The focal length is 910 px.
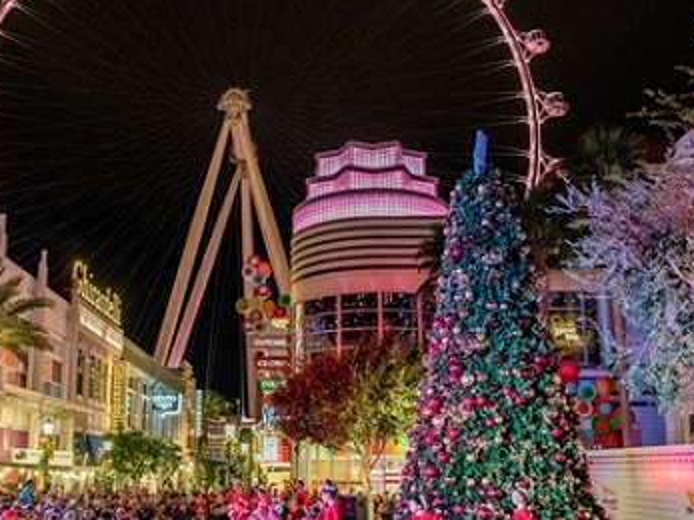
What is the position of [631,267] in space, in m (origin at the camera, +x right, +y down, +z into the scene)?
(5.93, 0.16, 19.74)

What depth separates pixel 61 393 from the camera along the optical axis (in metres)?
56.2

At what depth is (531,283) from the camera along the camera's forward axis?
63.6ft

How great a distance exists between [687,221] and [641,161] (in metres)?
18.5

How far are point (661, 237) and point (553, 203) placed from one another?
1920cm

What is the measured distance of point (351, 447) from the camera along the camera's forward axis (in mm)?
44137

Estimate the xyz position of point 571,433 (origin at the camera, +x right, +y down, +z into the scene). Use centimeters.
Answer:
(445, 347, 1858)

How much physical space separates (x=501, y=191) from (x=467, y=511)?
22.2 ft

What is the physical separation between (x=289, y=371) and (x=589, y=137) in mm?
33890

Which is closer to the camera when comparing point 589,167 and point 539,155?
point 589,167

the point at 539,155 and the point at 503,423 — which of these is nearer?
the point at 503,423

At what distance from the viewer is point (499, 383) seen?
18.5 meters

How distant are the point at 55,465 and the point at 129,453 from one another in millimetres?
9377

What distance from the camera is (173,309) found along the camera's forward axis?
229ft

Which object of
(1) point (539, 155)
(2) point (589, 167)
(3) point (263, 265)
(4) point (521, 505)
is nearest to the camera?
(4) point (521, 505)

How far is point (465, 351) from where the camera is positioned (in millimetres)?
18868

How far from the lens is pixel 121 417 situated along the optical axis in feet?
232

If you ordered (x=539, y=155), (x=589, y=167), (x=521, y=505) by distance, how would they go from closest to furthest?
(x=521, y=505), (x=589, y=167), (x=539, y=155)

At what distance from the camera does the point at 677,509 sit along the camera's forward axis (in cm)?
2270

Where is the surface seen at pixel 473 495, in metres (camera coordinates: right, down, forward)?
(2.44, 4.59, 17.92)

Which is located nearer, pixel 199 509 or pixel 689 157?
pixel 689 157

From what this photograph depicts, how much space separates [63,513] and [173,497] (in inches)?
670

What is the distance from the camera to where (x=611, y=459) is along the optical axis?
1075 inches
